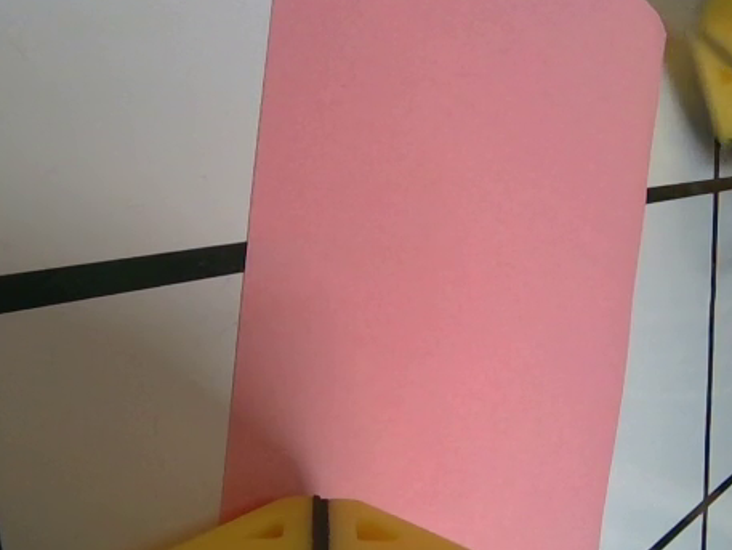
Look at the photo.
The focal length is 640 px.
the spot at column 638, row 343 distance to camera ... 16.6 centimeters
the spot at column 593, row 351 vs the spot at column 241, row 47 nearer ... the spot at column 241, row 47
the spot at column 258, row 364 camera distance ... 8.6 centimeters
the spot at column 233, row 359-the spot at column 439, row 459 closer to camera ... the spot at column 233, row 359
the spot at column 449, row 58 depth (from camera) ... 10.9 centimeters
